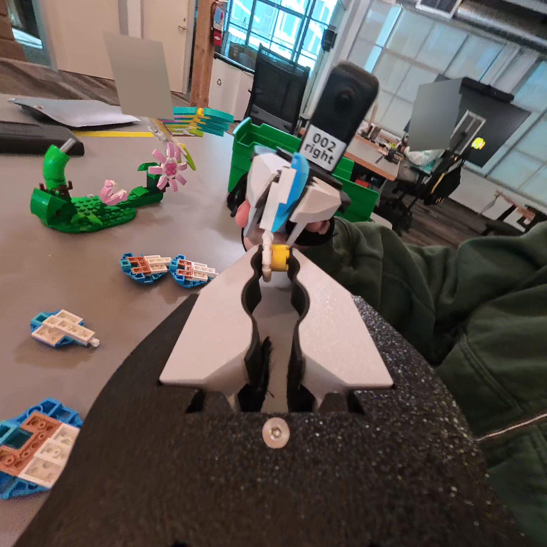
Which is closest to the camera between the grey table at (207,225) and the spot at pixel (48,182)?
spot at pixel (48,182)
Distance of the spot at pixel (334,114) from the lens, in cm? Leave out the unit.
20.8
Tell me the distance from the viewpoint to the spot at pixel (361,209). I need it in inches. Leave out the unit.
17.3
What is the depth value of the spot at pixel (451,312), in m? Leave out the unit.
0.283
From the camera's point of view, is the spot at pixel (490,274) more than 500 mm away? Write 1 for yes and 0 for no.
0
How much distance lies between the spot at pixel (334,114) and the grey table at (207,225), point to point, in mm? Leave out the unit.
219
